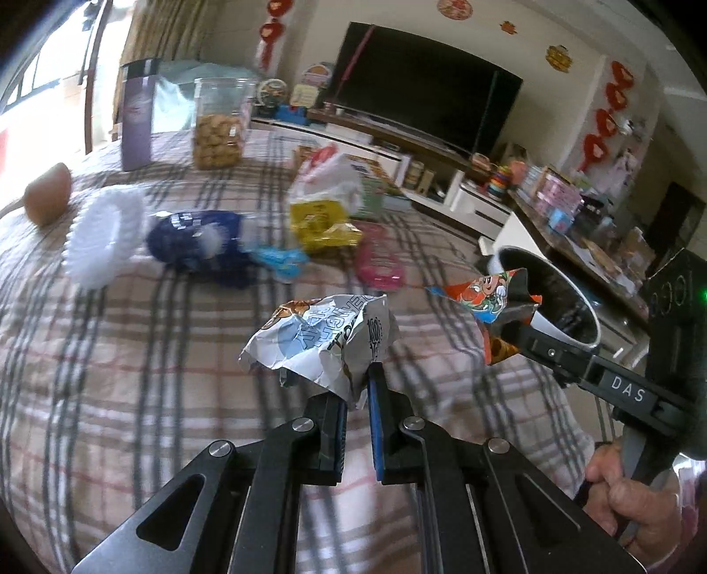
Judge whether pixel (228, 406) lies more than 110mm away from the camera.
Yep.
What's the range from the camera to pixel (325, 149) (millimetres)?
Roughly 264mm from the viewpoint.
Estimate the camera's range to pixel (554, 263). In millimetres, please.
Maybe 857mm.
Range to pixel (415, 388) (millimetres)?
Depth: 188mm.
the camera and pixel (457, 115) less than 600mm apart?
Nope.
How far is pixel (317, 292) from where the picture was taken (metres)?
0.230m or so.
